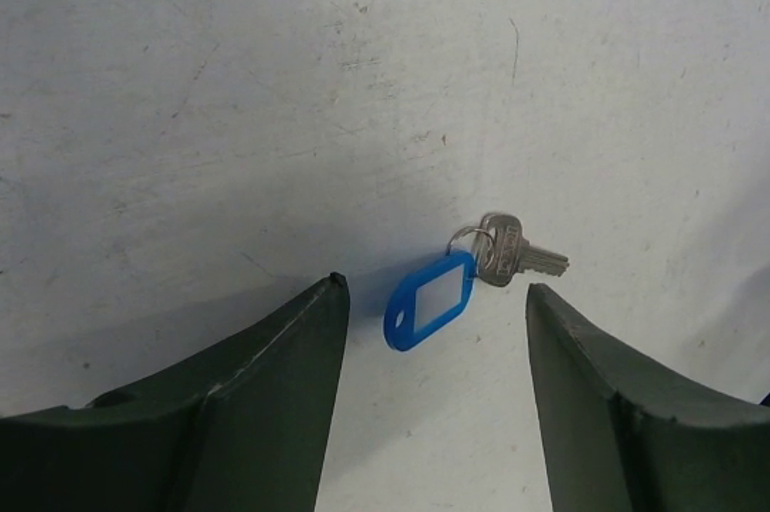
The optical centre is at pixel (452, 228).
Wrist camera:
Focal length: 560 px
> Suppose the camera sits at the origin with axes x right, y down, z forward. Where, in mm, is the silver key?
(20, 10, 198)
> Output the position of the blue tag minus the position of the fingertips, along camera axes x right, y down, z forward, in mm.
(-6, 8, 15)
